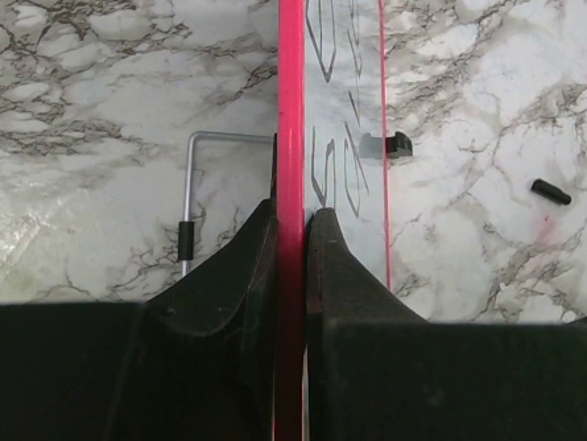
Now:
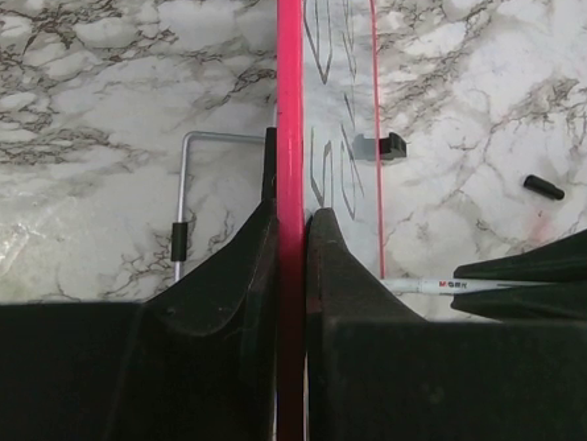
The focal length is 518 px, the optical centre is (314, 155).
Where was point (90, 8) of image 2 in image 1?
[104, 0]
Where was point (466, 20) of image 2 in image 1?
[478, 22]
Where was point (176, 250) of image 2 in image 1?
[182, 247]
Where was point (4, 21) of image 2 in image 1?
[19, 11]
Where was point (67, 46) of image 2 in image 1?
[81, 38]
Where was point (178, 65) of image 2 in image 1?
[191, 59]
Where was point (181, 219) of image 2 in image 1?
[187, 217]
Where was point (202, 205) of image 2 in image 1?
[212, 200]
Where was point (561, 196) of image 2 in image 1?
[568, 201]
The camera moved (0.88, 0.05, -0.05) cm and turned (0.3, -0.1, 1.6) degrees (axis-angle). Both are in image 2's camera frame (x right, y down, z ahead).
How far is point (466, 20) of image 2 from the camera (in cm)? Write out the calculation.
In image 1: (478, 22)
Lens distortion: small
Corrected for the turn = (478, 22) rotated by (-0.3, 0.1, -1.6) degrees = (475, 20)
Parallax in x = 475 - 466 = 9 px, too small to triangulate
Depth ≈ 48.8 cm
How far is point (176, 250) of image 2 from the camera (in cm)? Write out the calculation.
In image 1: (182, 247)
Lens distortion: small
Corrected for the turn = (182, 247) rotated by (-0.3, 0.1, -1.6) degrees = (185, 253)
Parallax in x = 185 - 176 = 9 px, too small to triangulate
Depth ≈ 34.4 cm
